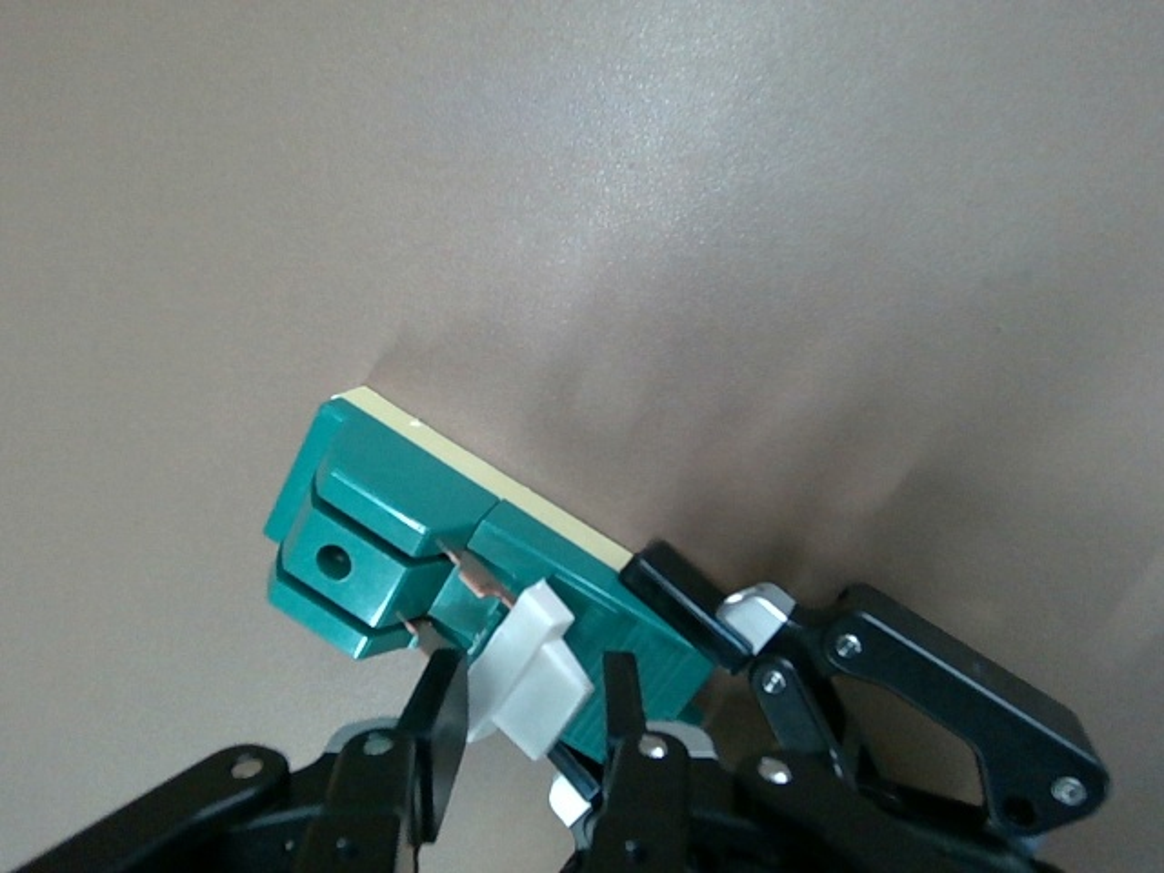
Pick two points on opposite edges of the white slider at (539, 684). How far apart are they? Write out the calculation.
True span ≈ 2.4 cm
Opposite edges: (488, 647), (578, 712)
Span in pixels = √((578 - 488)² + (712 - 647)²) = 111 px
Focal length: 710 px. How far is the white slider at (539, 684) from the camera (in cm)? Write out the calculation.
Depth = focal length × true span / span in pixels = 710 × 2.4 / 111 = 15.4 cm
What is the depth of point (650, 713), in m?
0.17
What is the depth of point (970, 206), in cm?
16.2
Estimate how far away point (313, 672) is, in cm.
22.3
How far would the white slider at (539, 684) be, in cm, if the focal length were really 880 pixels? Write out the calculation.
Depth = focal length × true span / span in pixels = 880 × 2.4 / 111 = 19.0 cm
